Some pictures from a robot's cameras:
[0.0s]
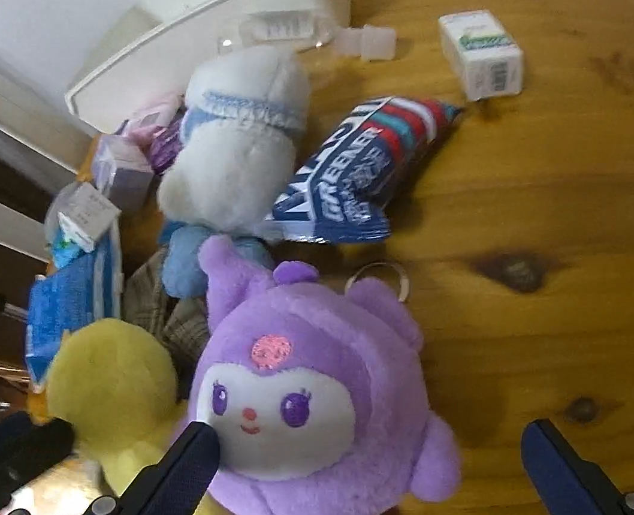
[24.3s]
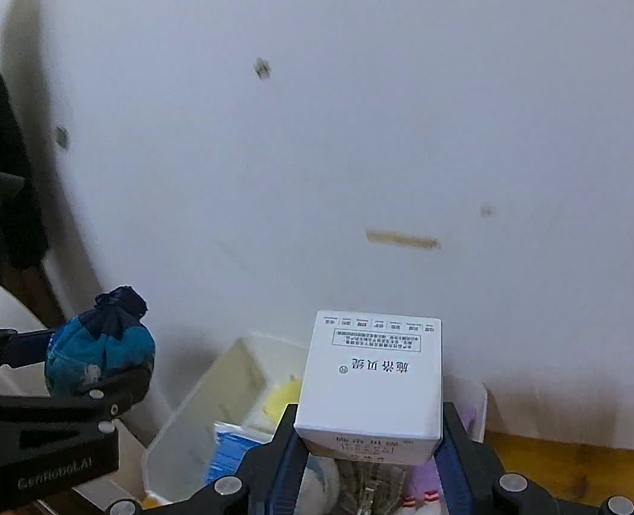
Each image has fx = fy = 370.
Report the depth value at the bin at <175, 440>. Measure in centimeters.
around 35.8cm

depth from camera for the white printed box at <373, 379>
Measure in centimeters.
around 10.0cm

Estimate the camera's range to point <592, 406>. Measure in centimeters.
around 31.0cm

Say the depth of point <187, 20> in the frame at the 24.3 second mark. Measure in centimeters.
around 31.6cm

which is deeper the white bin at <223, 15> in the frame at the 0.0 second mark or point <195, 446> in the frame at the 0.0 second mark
the white bin at <223, 15> in the frame at the 0.0 second mark

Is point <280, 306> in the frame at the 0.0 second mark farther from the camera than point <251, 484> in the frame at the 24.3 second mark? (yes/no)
yes

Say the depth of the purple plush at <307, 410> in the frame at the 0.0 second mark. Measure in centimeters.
around 9.9cm

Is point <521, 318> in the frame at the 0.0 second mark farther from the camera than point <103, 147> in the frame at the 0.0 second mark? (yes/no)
no

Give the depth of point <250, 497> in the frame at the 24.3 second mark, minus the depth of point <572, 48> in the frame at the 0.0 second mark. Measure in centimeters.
-12.5cm

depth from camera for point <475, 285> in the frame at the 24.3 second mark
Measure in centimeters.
around 31.9cm

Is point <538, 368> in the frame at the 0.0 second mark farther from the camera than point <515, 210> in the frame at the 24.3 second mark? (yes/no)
no

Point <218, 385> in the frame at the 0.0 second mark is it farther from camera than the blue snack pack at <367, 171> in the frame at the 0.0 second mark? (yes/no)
no

